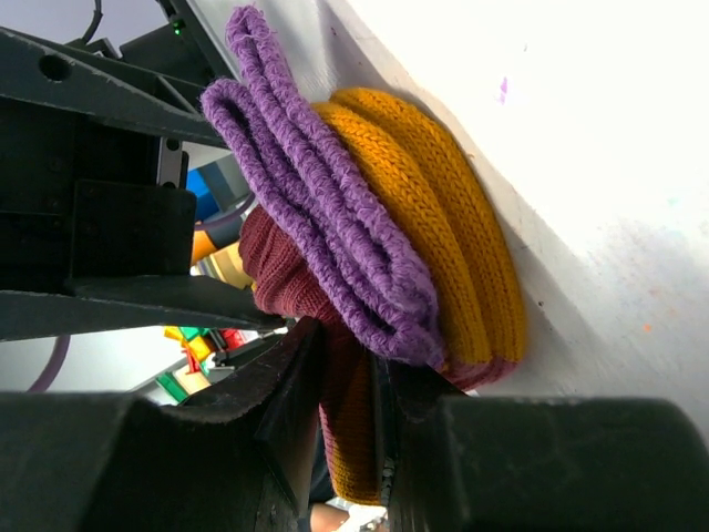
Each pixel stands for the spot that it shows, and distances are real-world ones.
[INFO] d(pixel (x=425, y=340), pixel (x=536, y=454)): 2.1 inches
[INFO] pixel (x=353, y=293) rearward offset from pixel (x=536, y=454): 2.5 inches
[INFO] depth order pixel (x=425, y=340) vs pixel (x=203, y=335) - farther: pixel (x=203, y=335)
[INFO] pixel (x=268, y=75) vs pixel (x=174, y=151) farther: pixel (x=174, y=151)
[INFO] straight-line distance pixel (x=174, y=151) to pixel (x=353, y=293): 5.8 inches
